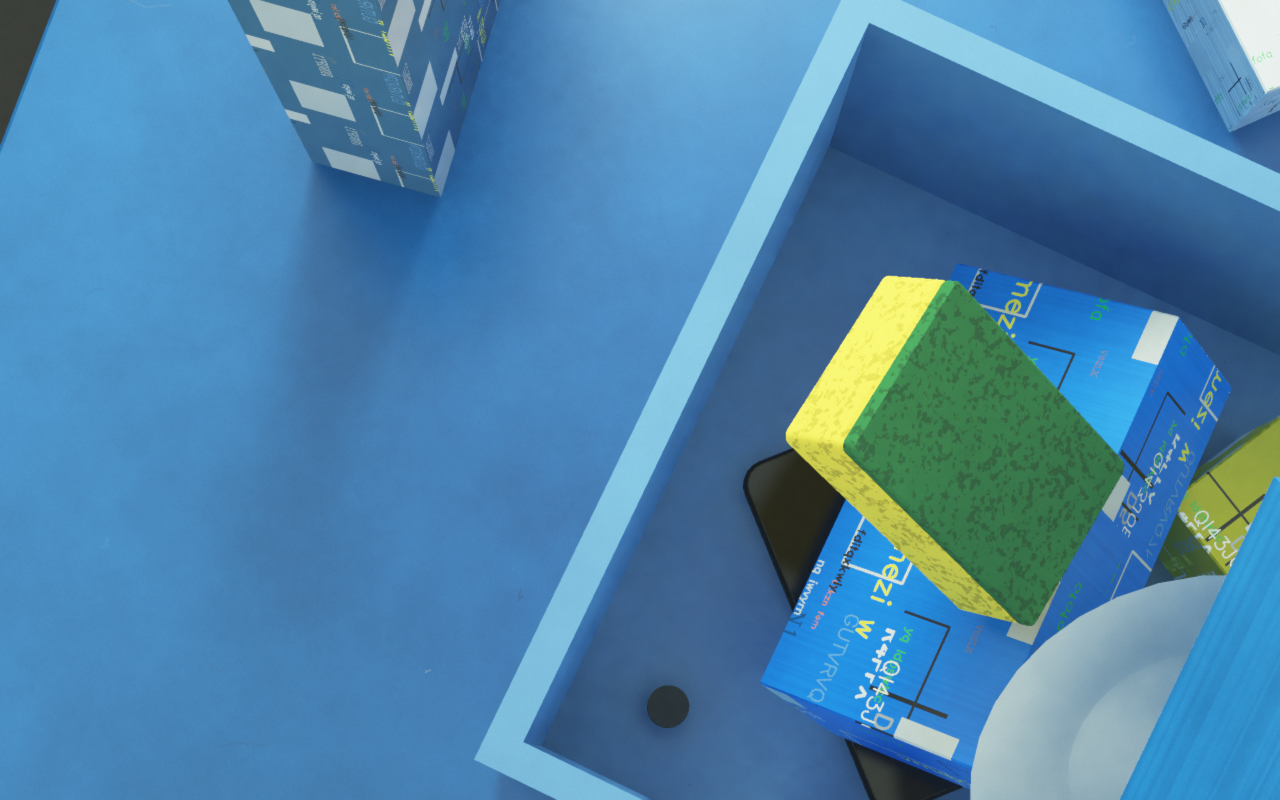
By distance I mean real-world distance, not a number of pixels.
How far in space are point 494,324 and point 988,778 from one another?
29.0 centimetres

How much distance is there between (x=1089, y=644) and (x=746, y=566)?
193 millimetres

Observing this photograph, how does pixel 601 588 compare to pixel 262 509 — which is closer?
pixel 601 588

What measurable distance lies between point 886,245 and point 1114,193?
0.129 metres

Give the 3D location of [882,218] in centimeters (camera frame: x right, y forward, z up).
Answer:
(10.1, 98.4, 7.6)

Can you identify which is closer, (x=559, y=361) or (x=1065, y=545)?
(x=1065, y=545)

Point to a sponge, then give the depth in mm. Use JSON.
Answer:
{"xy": [957, 448], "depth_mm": 781}

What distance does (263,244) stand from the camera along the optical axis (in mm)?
984

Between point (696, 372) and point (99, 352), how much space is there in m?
0.298

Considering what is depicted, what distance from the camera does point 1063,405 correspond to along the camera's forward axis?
807 mm

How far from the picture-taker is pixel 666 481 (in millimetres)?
949

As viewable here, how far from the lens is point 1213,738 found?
2.357 feet

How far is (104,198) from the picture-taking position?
0.987m

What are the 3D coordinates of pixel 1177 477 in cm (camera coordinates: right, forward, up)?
(20.2, 88.5, -2.9)

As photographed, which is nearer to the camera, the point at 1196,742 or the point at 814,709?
the point at 1196,742

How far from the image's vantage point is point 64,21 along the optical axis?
0.998 m

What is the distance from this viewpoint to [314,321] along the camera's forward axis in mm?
979

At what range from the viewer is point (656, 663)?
0.955 metres
